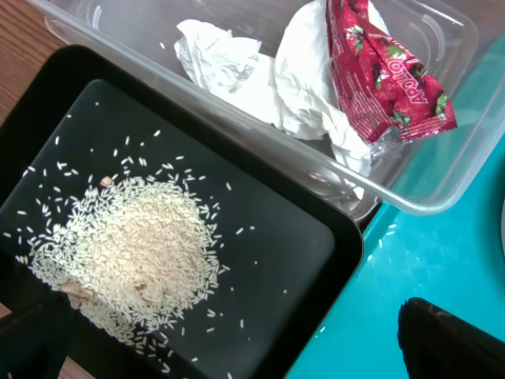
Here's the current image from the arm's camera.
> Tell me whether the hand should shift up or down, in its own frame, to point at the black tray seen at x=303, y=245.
Down.
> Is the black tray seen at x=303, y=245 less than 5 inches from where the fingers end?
No.
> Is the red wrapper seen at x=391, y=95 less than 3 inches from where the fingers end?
No.
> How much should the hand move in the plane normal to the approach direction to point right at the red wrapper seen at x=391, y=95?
Right: 3.7 inches, up: 1.3 inches.
